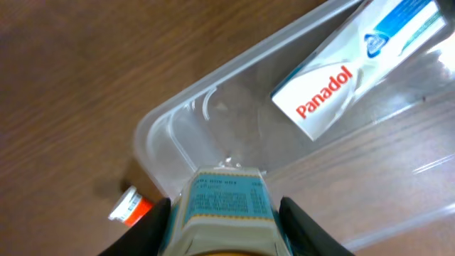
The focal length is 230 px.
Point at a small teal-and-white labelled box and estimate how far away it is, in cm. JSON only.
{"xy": [222, 206], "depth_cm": 7.2}
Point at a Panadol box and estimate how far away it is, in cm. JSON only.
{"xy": [334, 92], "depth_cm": 17.8}
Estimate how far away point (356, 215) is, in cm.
25.3
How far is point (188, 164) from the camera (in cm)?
24.0
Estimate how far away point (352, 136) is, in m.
0.223
